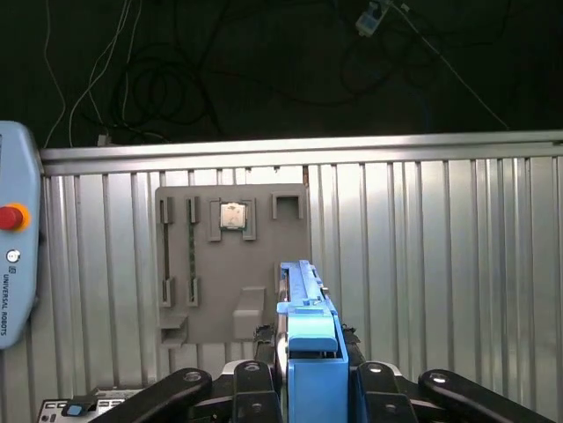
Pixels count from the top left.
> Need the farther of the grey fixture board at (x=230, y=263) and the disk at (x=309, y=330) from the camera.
My answer is the grey fixture board.
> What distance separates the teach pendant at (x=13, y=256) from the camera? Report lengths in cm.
Roughly 44.2 cm.
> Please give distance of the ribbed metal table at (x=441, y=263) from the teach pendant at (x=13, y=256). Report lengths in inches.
About 22.6 in apart.
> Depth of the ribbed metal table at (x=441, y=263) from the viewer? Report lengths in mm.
491 mm.
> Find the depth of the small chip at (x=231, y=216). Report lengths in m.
That's 0.463 m.
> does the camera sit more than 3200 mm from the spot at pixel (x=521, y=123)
nope
